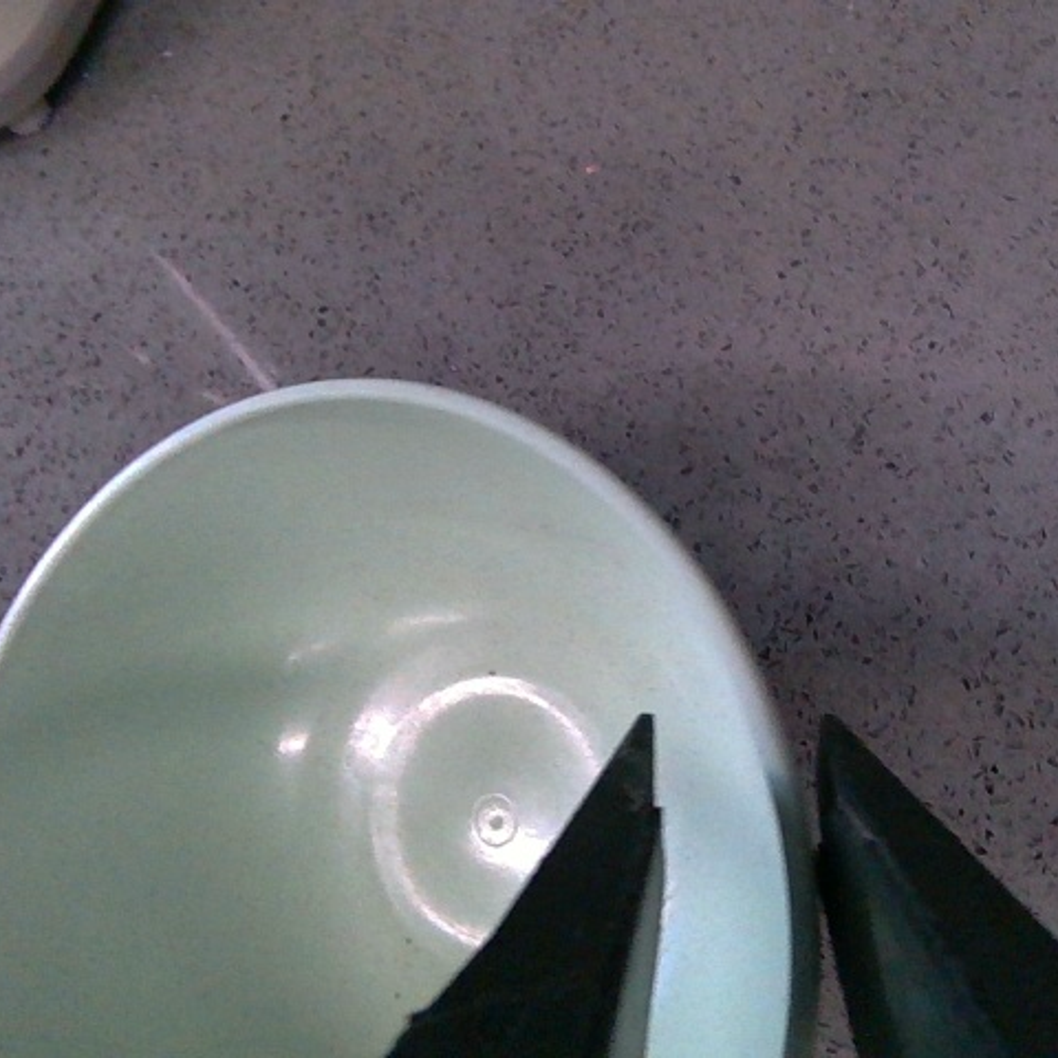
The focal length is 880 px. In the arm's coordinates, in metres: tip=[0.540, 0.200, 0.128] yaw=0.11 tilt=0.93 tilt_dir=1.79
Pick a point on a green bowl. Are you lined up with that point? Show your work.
Green bowl: pixel (322, 671)
Spot straight below the gripper: (713, 736)
Gap right in the image ≈ -0.074 m
Gap up in the image ≈ 0.021 m
Image right, in the arm's axes = (cos(yaw), sin(yaw)) = (cos(0.11), sin(0.11)) = (0.994, 0.110)
Image up, in the arm's axes = (-sin(yaw), cos(yaw)) = (-0.110, 0.994)
Move = gap right × image right + gap up × image up = -0.074 × (0.994, 0.110) + 0.021 × (-0.110, 0.994) = (-0.076, 0.013) m
Target = tip + move = (0.540, 0.200) + (-0.076, 0.013) = (0.464, 0.213) m
Length of the move = √((-0.076)² + 0.013²) = 0.077 m
Lined up (within 0.02 m)? 0.077 ≥ 0.02, so no
